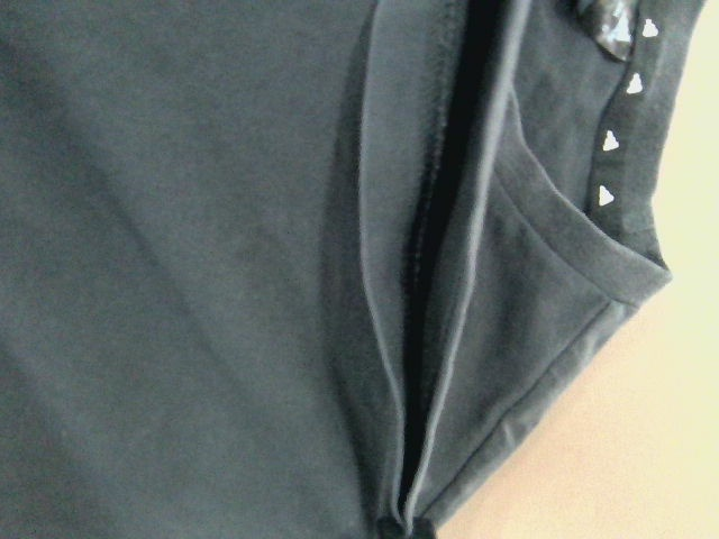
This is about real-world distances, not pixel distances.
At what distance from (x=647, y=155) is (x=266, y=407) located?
0.157 metres

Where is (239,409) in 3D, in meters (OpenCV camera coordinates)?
(-0.038, 0.044, 0.162)

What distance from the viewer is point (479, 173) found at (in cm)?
16.5

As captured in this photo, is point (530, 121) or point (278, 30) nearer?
point (278, 30)

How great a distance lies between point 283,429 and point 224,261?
0.184ft

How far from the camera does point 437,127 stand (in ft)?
0.539

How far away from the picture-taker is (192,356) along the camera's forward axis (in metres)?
0.159

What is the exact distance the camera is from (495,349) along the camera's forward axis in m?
0.175

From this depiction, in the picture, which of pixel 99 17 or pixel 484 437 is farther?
pixel 484 437

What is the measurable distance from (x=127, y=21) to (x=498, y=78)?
111 mm

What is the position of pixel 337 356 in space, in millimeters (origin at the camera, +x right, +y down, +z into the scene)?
(-8, 29, 167)

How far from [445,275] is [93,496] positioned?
0.125 metres

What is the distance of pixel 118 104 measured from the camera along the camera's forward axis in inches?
5.83

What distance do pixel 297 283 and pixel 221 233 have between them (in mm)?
28

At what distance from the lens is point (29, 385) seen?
14.8 cm

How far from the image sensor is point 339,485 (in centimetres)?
16.5

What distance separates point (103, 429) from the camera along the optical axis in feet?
0.503

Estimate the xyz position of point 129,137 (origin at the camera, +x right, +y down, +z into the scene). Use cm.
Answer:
(-6.7, -3.8, 15.0)

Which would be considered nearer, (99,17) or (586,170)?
(99,17)

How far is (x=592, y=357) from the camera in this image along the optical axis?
0.596ft

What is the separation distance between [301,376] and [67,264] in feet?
0.250
